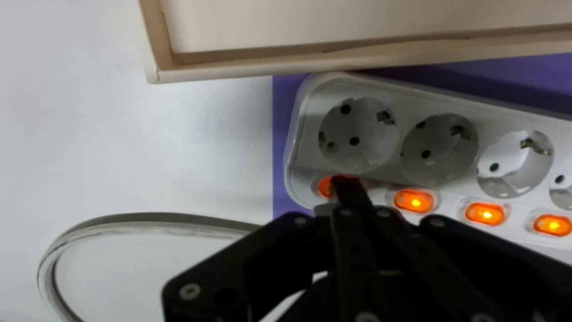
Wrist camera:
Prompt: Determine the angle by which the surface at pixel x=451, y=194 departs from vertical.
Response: 88°

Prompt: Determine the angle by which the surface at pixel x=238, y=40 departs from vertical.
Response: 89°

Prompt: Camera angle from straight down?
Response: 23°

